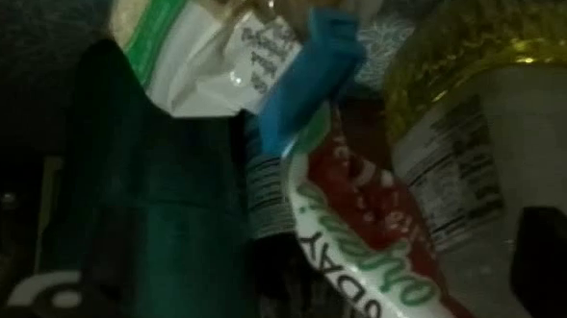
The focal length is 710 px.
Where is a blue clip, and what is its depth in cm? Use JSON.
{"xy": [320, 75], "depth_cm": 17.3}
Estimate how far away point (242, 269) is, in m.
0.255
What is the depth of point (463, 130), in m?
0.250
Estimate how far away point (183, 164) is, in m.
0.259
